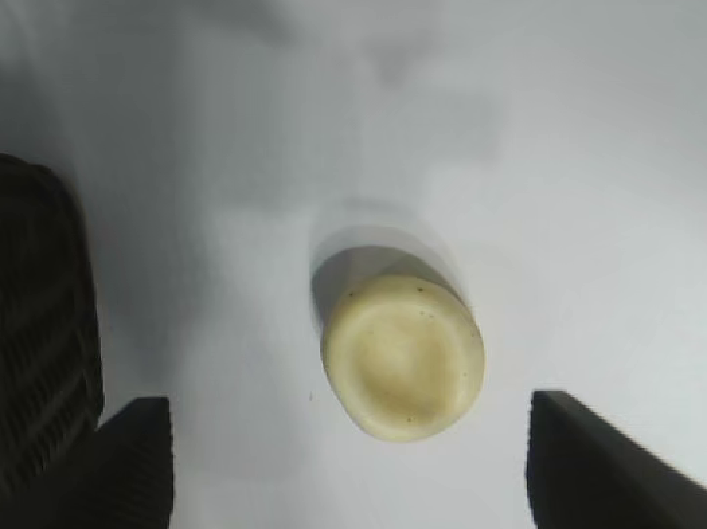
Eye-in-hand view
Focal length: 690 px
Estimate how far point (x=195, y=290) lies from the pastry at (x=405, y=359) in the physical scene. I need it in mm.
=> 92 millimetres.
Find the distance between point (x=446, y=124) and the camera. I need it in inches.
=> 9.5 inches.
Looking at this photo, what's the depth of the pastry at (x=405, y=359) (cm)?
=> 24.2 centimetres.
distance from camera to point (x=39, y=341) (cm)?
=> 23.4 centimetres.
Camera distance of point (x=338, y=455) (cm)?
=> 28.5 centimetres.
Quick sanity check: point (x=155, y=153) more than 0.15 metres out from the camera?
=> Yes.
